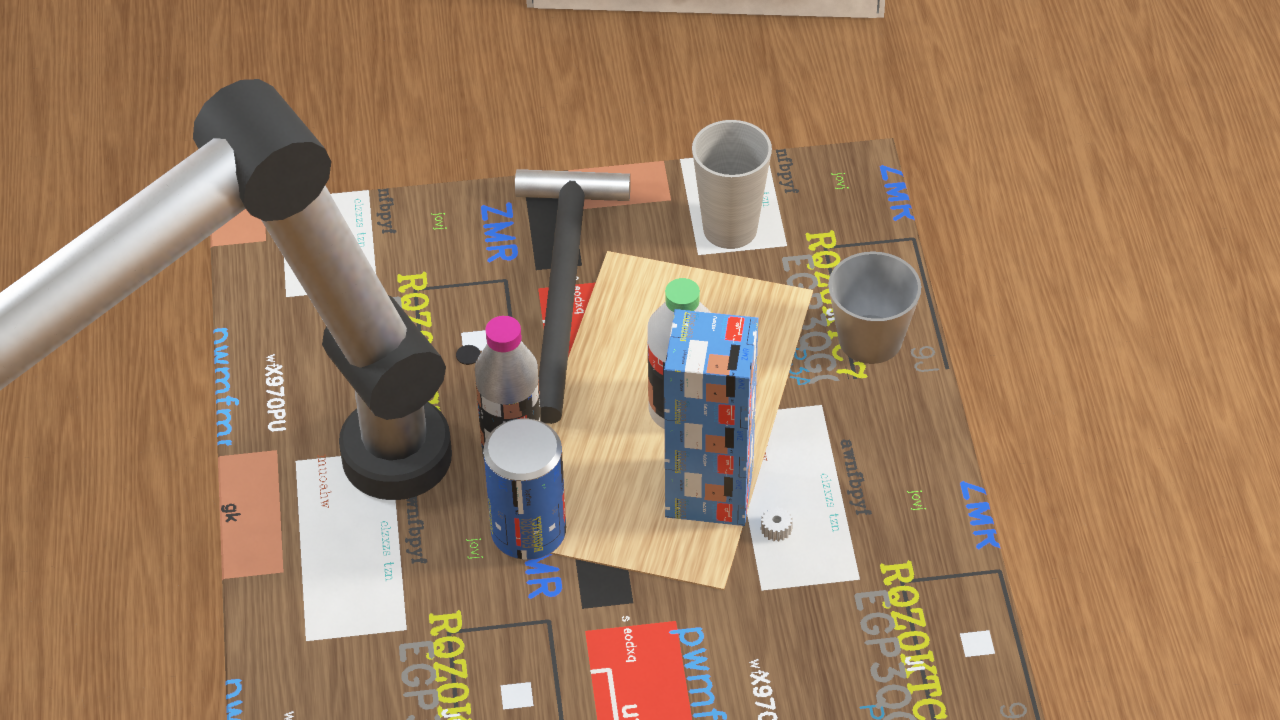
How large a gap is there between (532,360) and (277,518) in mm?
272

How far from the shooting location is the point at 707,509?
2370 mm

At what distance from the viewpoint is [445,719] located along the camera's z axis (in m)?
2.26

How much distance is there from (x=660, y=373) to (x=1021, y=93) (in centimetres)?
162.9

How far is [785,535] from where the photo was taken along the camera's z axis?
237.3cm

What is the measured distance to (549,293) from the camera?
2.53m

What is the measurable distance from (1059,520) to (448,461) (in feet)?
3.97

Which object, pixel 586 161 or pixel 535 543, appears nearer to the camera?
pixel 535 543

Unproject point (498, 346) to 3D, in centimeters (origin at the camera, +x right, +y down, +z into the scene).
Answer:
(-12.0, -1.1, 230.3)

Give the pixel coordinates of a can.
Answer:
(525,488)

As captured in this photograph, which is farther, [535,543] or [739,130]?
[739,130]

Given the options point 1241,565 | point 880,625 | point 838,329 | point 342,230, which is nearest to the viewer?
point 342,230

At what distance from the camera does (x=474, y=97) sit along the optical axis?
3.89 metres

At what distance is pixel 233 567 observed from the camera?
236.2cm

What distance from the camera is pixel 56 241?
12.215 ft

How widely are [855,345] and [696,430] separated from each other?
0.838 ft

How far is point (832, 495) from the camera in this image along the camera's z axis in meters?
2.40

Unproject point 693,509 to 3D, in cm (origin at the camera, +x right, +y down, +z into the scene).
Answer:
(4.7, 13.0, 237.3)
